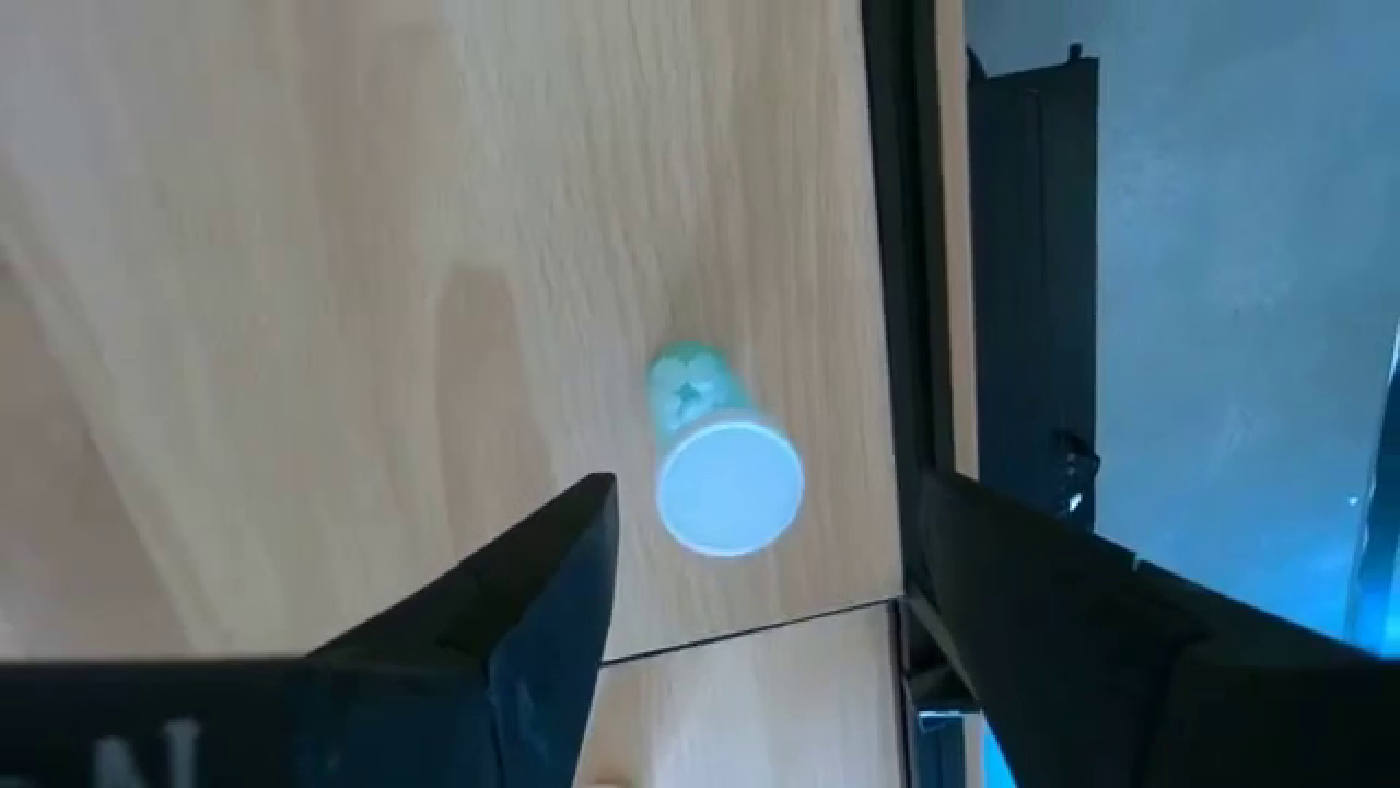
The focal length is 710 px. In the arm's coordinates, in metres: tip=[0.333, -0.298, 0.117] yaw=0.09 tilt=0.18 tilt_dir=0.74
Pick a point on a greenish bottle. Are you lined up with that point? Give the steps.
Greenish bottle: at (722, 465)
Spot straight below the gripper: (746, 478)
Offset right in the image: about -0.004 m
Offset up in the image: about 0.003 m
Image right, in the arm's axes = (cos(yaw), sin(yaw)) = (cos(0.09), sin(0.09)) = (0.996, 0.090)
Image up, in the arm's axes = (-sin(yaw), cos(yaw)) = (-0.090, 0.996)
Move = offset right * image right + offset up * image up = -0.004 * (0.996, 0.090) + 0.003 * (-0.090, 0.996) = (-0.004, 0.003) m
Goal = tip + move = (0.333, -0.298) + (-0.004, 0.003) = (0.329, -0.295) m
Length of the move = sqrt((-0.004)^2 + 0.003^2) = 0.005 m
Lined up (within 0.02 m)? 0.005 < 0.02, so yes
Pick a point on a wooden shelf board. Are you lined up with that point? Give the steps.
Wooden shelf board: at (329, 261)
Spot straight below the gripper: (746, 478)
Offset right in the image: about -0.084 m
Offset up in the image: about 0.034 m
Image right, in the arm's axes = (cos(yaw), sin(yaw)) = (cos(0.09), sin(0.09)) = (0.996, 0.090)
Image up, in the arm's axes = (-sin(yaw), cos(yaw)) = (-0.090, 0.996)
Move = offset right * image right + offset up * image up = -0.084 * (0.996, 0.090) + 0.034 * (-0.090, 0.996) = (-0.087, 0.026) m
Goal = tip + move = (0.333, -0.298) + (-0.087, 0.026) = (0.246, -0.272) m
Length of the move = sqrt((-0.087)^2 + 0.026^2) = 0.091 m
Lined up (within 0.02 m)? 0.091 >= 0.02, so no
